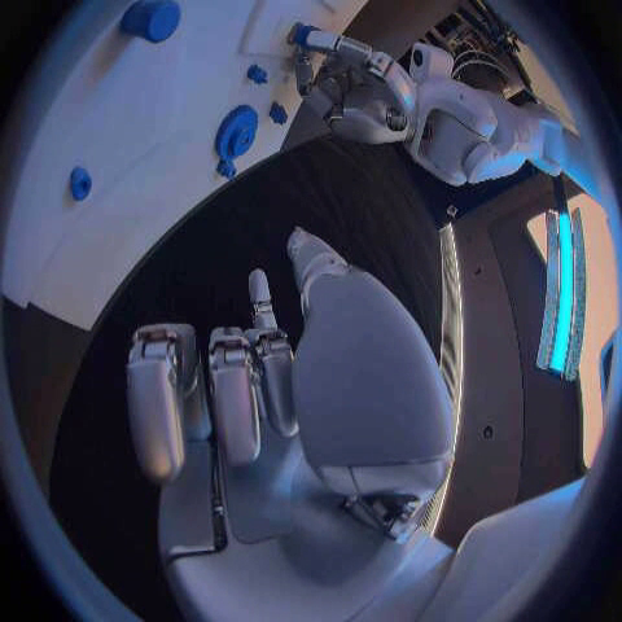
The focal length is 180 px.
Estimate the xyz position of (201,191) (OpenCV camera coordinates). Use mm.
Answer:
(-143, -129, 189)

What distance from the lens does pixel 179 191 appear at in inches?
5.89

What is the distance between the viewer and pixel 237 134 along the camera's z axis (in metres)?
0.147

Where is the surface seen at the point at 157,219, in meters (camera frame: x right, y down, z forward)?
(-0.169, -0.082, 0.143)

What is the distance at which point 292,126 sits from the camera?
25.8 centimetres

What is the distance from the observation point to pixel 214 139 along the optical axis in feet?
0.461

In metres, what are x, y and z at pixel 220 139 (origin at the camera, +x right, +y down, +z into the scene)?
(-0.093, -0.149, 0.140)

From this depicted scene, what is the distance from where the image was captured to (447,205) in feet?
5.737

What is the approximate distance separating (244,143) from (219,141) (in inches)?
1.28

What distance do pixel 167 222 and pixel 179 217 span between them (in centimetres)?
2.0

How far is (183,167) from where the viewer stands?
131 millimetres

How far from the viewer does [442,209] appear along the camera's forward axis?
5.909 feet

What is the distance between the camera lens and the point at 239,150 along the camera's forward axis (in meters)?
0.167

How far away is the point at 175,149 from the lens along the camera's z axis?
105mm
